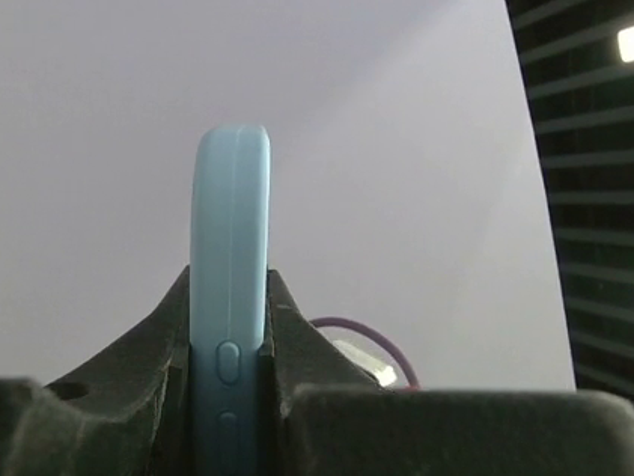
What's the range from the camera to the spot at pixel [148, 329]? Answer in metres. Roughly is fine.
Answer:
Maybe 0.10m.
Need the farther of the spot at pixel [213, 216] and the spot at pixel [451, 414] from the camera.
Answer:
Farther: the spot at pixel [213, 216]
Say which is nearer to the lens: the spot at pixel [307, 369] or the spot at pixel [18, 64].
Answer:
The closer one is the spot at pixel [307, 369].
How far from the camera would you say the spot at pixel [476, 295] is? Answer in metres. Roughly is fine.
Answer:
0.89m.
